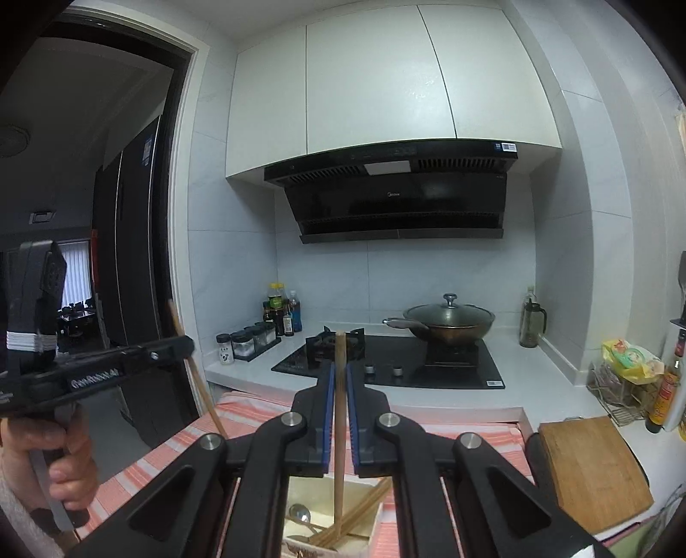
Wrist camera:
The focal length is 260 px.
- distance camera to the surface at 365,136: 28.7 inches
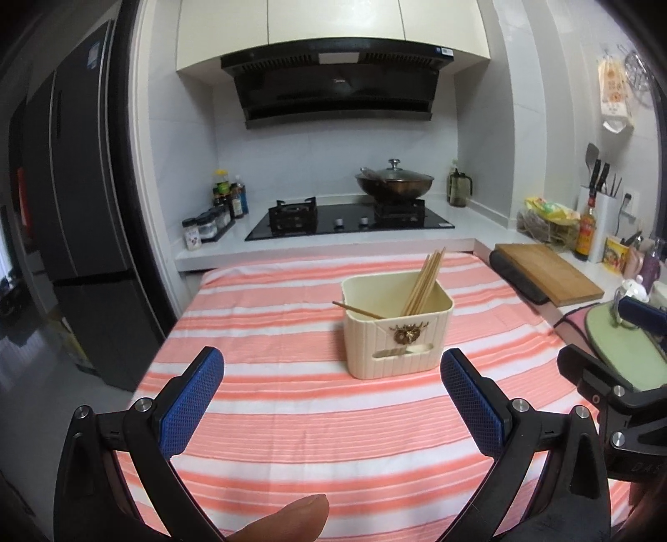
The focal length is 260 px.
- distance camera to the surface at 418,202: 37.8 inches
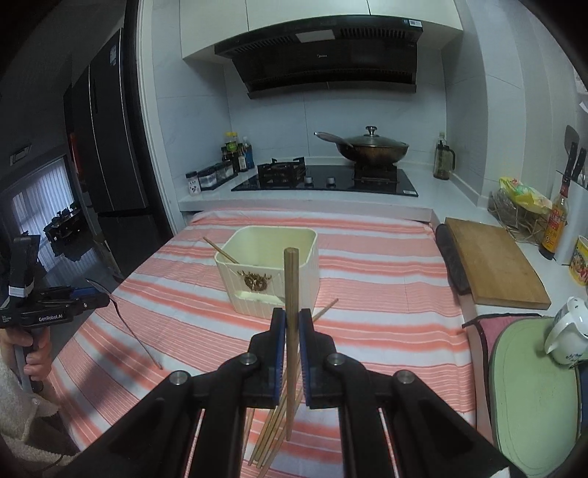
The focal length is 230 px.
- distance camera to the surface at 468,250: 14.7 inches
